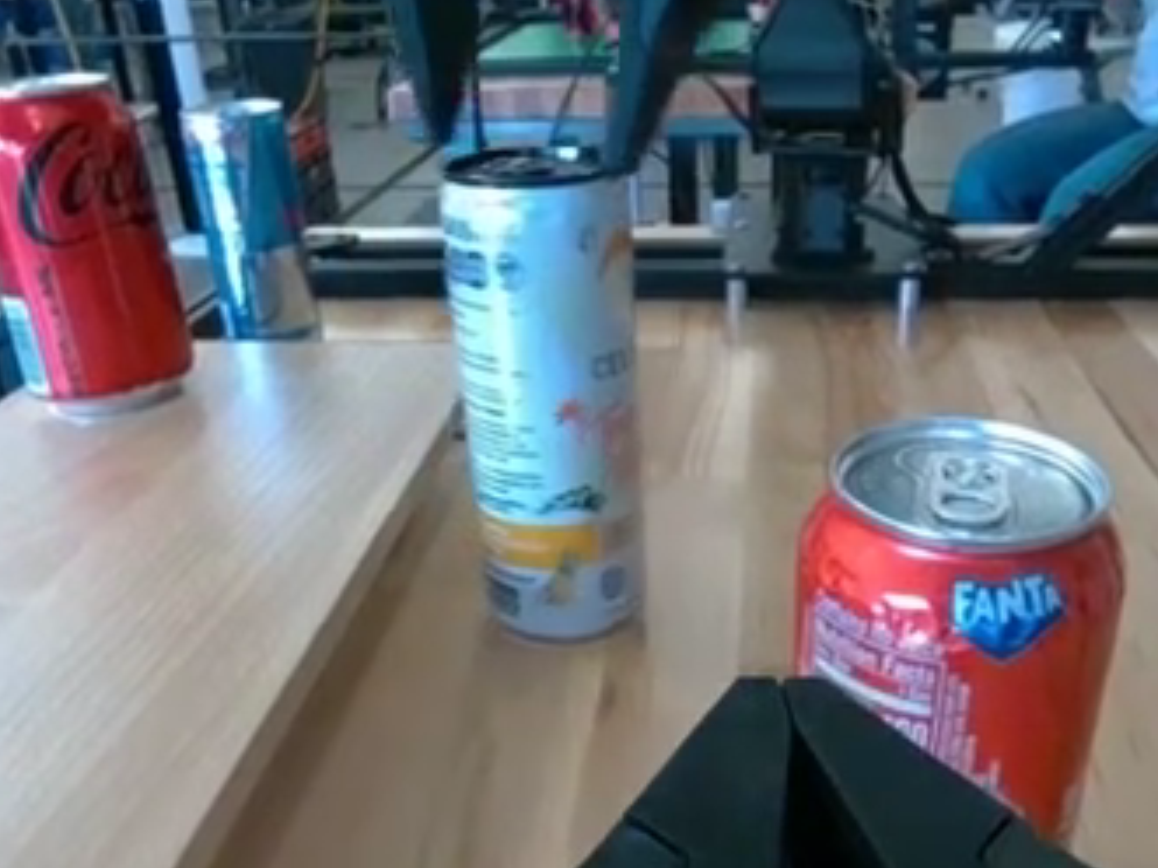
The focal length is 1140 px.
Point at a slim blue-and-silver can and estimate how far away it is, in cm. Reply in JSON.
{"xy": [236, 134], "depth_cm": 58.4}
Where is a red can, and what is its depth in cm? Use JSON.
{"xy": [960, 540], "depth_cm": 20.4}
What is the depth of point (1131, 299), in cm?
71.8
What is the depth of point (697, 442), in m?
0.540
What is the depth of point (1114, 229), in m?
0.755
